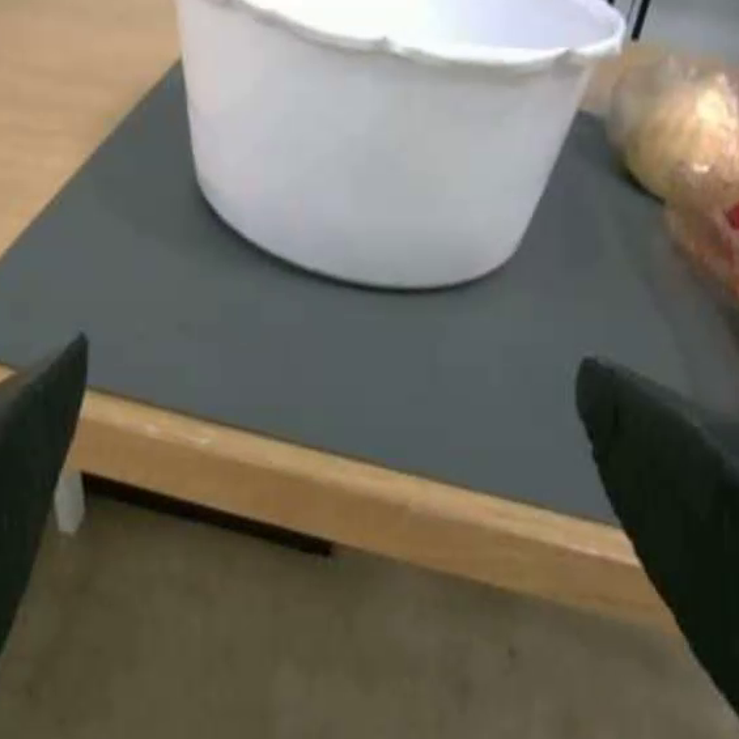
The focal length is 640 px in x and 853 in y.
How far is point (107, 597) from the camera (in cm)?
111.0
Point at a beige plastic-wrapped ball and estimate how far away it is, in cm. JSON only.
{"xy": [684, 134], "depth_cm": 40.3}
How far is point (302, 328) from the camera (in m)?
0.284
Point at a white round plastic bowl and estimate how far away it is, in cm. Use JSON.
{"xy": [387, 77], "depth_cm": 24.7}
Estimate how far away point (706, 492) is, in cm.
9.1
